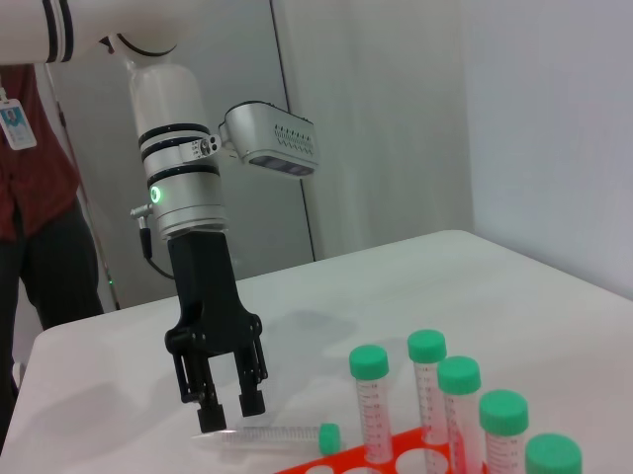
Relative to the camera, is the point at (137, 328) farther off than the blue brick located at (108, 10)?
This photo doesn't show any blue brick.
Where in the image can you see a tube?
(271, 435)
